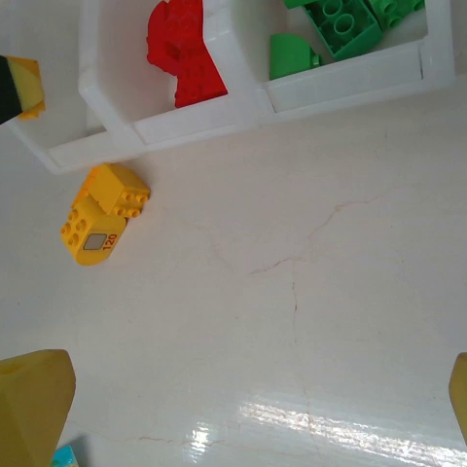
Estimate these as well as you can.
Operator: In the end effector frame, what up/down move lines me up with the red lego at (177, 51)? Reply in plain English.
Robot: Go 2.6 in up.
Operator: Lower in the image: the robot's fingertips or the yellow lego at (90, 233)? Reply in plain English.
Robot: In the image, the robot's fingertips appear lower than the yellow lego at (90, 233).
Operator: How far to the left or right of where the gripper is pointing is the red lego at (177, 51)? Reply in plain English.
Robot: Something like 2.7 in to the left.
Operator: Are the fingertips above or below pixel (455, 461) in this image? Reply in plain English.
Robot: The fingertips appear above pixel (455, 461) in the image.
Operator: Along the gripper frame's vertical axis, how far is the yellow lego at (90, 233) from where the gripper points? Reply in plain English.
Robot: Move 3.1 in down.
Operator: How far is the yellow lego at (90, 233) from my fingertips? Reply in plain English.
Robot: Roughly 11.4 in.
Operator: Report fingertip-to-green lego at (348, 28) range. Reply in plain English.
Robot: It's 8.8 in.
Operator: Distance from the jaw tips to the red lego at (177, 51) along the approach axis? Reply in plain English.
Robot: The red lego at (177, 51) is 11.0 in ahead.
